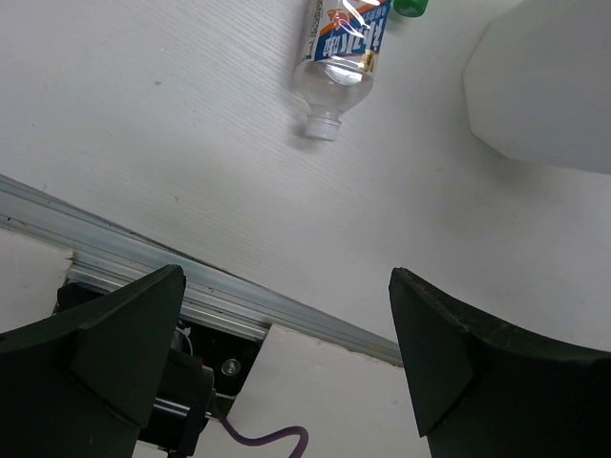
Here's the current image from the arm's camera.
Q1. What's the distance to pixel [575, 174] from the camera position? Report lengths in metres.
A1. About 0.459 m.

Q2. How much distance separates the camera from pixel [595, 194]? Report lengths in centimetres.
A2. About 47.2 cm.

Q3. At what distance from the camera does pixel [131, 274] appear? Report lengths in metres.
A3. About 0.369 m.

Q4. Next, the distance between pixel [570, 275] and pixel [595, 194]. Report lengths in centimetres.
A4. About 10.9 cm.

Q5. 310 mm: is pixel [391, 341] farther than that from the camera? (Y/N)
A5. Y.

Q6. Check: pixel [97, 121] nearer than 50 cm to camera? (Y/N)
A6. Y.

